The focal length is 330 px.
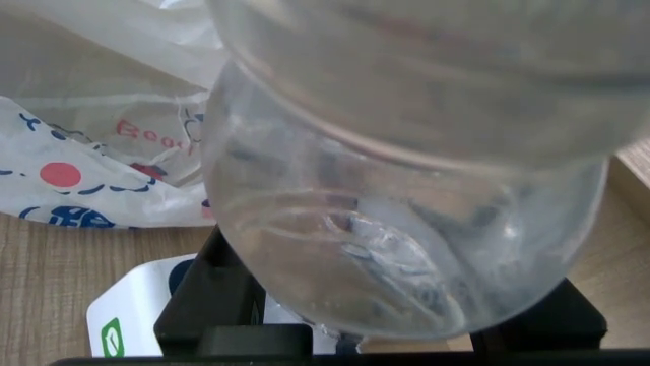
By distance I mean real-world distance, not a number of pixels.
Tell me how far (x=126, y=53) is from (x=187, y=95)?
60 millimetres

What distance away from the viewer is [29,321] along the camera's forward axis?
154 millimetres

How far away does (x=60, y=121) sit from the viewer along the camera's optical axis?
0.729 ft

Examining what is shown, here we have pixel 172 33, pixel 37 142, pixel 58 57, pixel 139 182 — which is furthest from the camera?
pixel 172 33

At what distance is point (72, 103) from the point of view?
0.23m

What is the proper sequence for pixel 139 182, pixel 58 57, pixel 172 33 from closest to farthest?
pixel 139 182 → pixel 58 57 → pixel 172 33

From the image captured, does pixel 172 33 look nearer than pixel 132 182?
No

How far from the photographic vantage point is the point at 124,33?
0.901 feet

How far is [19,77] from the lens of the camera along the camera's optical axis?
21.6cm

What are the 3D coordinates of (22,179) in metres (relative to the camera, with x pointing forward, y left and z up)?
(0.146, 0.134, 0.001)

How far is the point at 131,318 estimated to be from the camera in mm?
148

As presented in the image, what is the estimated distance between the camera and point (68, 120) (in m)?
0.23

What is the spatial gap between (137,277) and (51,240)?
69mm

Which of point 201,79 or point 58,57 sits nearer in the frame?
point 58,57

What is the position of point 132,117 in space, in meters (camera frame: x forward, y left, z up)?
(0.267, 0.155, 0.052)

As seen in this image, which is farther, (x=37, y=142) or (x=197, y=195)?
(x=197, y=195)

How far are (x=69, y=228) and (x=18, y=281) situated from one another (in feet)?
0.12

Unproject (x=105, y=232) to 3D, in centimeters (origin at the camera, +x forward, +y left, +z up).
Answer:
(20.0, 13.3, -3.1)

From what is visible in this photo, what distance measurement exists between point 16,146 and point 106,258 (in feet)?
0.27

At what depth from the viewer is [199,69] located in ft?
1.05

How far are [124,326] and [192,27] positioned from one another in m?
0.26

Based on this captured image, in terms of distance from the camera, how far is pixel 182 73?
313mm

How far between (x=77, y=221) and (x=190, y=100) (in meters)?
0.18
